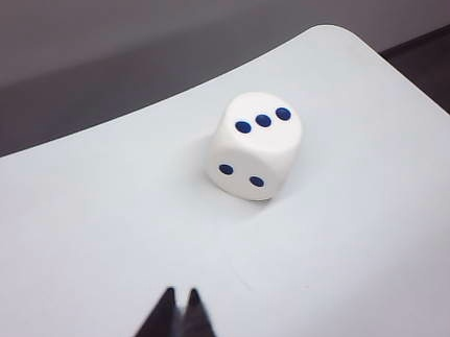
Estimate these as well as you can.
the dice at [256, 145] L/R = right
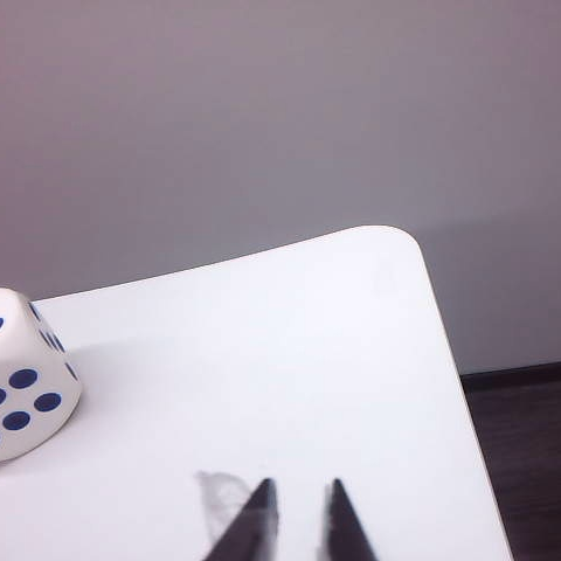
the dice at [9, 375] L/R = left
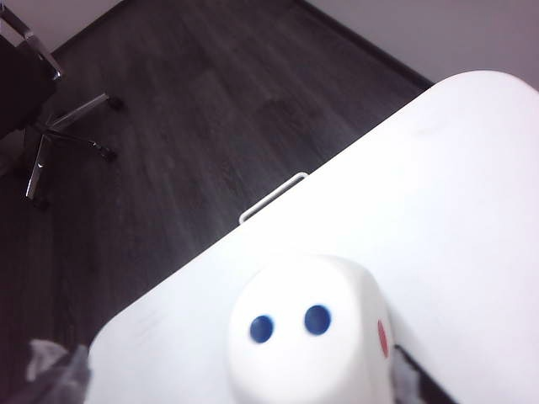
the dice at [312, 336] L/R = right
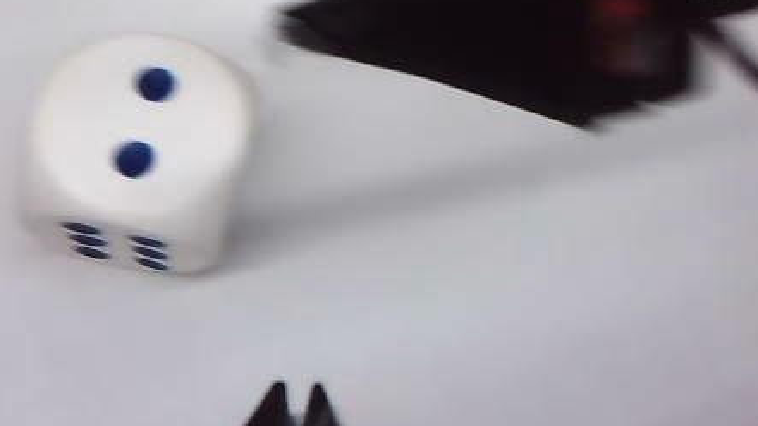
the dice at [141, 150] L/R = left
